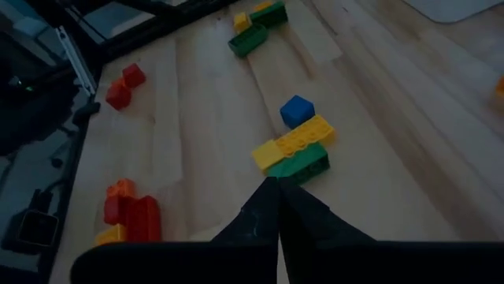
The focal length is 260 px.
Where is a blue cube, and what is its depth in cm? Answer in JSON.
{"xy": [298, 110], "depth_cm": 30.6}
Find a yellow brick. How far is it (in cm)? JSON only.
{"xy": [313, 131], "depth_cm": 29.4}
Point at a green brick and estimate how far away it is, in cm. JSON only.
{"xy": [307, 164], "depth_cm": 26.1}
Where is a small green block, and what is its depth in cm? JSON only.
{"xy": [270, 16], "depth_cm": 45.7}
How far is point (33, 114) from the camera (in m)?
0.588
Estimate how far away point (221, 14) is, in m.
0.569
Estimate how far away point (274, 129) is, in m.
0.340
